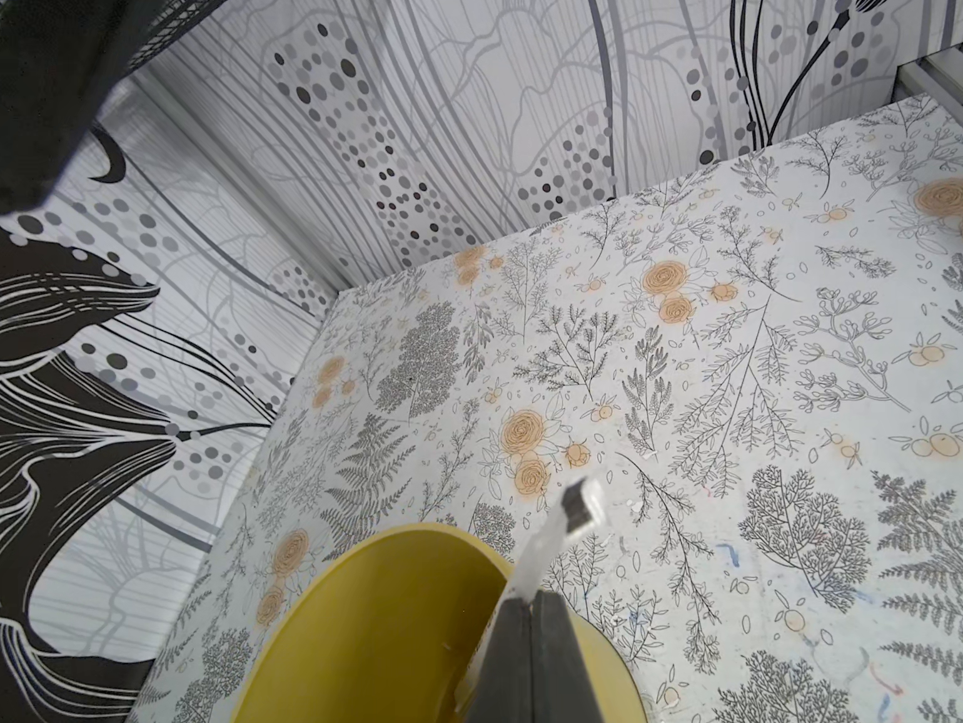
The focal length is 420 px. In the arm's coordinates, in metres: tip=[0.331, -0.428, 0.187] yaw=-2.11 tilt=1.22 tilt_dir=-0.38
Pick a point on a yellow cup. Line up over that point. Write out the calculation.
Yellow cup: at (362, 664)
Spot straight below the gripper: (664, 699)
Gap right in the image ≈ -0.097 m
Gap up in the image ≈ 0.004 m
Image right, in the arm's axes = (cos(yaw), sin(yaw)) = (cos(-2.11), sin(-2.11)) = (-0.513, -0.858)
Image up, in the arm's axes = (-sin(yaw), cos(yaw)) = (0.858, -0.513)
Move = gap right · image right + gap up · image up = -0.097 · (-0.513, -0.858) + 0.004 · (0.858, -0.513) = (0.053, 0.081) m
Goal = tip + move = (0.331, -0.428) + (0.053, 0.081) = (0.384, -0.347) m
Distance to move = √(0.053² + 0.081²) = 0.097 m
Lined up already (within 0.02 m)? 0.097 ≥ 0.02, so no
